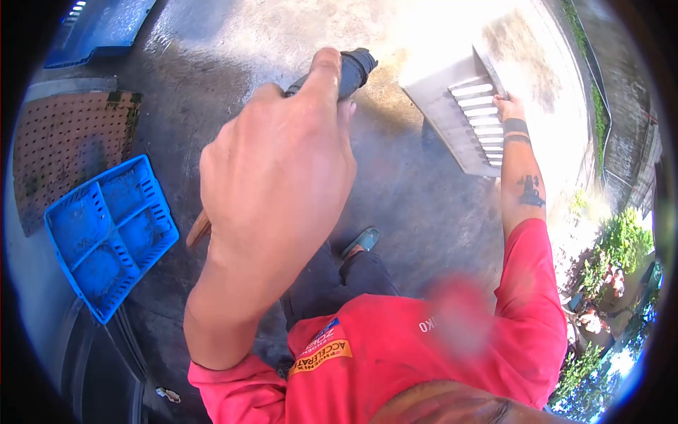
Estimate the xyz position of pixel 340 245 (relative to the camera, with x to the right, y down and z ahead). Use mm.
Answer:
(21, 186, 1222)

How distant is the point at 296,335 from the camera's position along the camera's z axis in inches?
18.50

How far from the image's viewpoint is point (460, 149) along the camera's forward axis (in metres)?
0.685

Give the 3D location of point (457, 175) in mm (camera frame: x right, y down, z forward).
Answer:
(777, -242, 1250)

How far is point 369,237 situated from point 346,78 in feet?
3.714

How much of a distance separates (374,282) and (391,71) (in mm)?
922

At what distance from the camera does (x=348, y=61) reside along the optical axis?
0.435 feet

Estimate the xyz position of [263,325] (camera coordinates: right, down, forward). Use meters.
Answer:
(-0.521, 0.791, 1.331)

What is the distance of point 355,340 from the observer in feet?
0.820

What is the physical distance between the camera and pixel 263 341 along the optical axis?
1.324 metres

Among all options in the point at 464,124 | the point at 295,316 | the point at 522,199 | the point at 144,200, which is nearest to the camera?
the point at 522,199

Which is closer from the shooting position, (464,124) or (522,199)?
(522,199)

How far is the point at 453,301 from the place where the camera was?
183.0 cm

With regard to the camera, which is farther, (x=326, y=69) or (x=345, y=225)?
(x=345, y=225)

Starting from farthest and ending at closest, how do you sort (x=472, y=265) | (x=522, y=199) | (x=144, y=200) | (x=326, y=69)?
(x=472, y=265), (x=144, y=200), (x=522, y=199), (x=326, y=69)

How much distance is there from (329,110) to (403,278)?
153.1 cm

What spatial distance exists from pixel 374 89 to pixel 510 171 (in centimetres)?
79.4

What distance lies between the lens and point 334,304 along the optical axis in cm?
51.5

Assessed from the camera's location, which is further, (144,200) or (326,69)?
(144,200)

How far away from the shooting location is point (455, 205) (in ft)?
4.402

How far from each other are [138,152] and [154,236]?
0.447 m

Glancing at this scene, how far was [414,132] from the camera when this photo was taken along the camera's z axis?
1.049 metres

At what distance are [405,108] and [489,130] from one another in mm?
566
